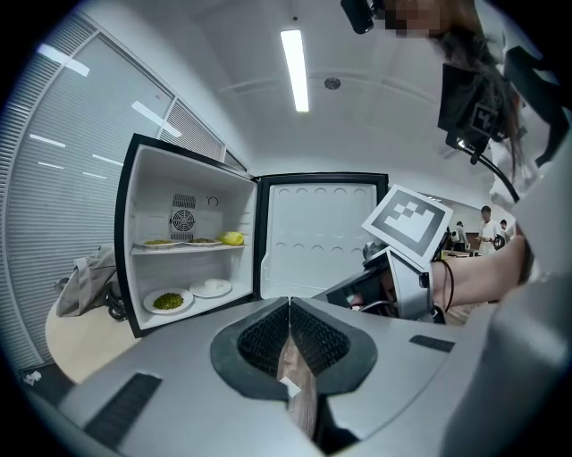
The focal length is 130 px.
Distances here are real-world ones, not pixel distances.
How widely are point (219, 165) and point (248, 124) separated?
3.053 metres

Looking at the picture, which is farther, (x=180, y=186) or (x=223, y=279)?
(x=223, y=279)

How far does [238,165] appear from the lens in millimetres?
2493

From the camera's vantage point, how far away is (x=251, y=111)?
2.315m

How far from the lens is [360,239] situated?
36.4cm

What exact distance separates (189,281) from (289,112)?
11.065ft

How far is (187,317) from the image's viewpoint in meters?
0.274

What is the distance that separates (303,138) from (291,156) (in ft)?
1.601

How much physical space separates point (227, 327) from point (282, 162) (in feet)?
10.197

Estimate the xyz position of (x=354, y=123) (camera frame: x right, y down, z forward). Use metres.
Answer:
(1.462, -2.291, 2.304)

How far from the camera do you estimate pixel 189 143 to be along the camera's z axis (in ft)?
4.288

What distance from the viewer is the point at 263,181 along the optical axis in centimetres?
45.6

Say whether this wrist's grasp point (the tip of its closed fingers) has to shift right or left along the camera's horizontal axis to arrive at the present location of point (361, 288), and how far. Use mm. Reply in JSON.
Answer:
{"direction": "right", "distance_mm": 61}

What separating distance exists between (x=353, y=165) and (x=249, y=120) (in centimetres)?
244.4

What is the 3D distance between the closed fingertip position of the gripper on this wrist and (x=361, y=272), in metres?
0.061

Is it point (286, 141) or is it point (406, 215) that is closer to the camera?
point (406, 215)

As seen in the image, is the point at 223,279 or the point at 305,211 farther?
the point at 223,279

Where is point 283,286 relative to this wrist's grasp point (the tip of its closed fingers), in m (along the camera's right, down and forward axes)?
(-0.018, 0.134, 0.311)

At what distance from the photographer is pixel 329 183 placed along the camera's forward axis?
0.395m

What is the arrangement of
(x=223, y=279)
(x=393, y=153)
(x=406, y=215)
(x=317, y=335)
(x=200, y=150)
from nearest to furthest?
1. (x=317, y=335)
2. (x=406, y=215)
3. (x=223, y=279)
4. (x=200, y=150)
5. (x=393, y=153)

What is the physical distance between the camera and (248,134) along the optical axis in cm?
252.3

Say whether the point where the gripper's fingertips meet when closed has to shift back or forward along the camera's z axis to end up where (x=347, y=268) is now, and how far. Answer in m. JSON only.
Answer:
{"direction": "forward", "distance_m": 0.263}

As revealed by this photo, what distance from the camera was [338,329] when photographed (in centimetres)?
5.9

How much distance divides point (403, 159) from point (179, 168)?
3618mm

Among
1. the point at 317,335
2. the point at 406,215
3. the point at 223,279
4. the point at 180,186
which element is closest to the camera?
the point at 317,335

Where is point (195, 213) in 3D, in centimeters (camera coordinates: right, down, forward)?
(-36.7, -6.1, 48.0)

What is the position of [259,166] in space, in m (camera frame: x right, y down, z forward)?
(-0.624, -1.438, 2.901)
